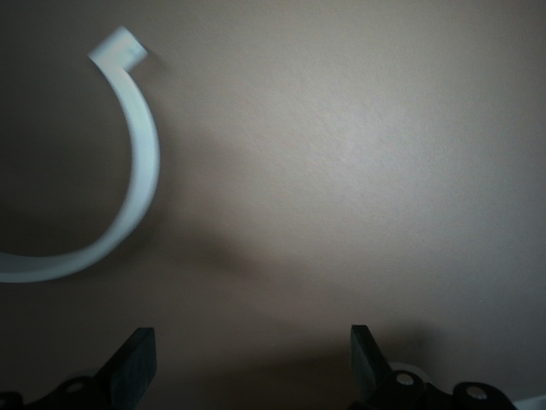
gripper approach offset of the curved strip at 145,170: 4.3 centimetres
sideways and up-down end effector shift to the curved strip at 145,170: 6.9 centimetres to the left / 8.2 centimetres up
